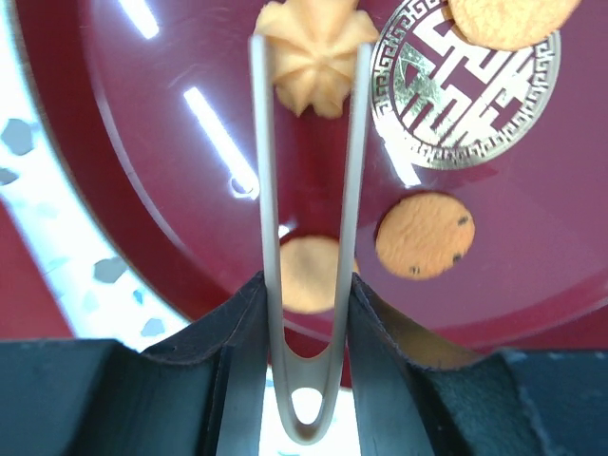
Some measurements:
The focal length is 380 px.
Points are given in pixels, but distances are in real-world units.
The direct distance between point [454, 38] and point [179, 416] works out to 144 mm.
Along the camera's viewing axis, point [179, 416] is 54 mm out.
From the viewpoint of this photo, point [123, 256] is 153 mm away.
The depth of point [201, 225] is 171 mm.
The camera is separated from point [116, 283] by 192 mm.
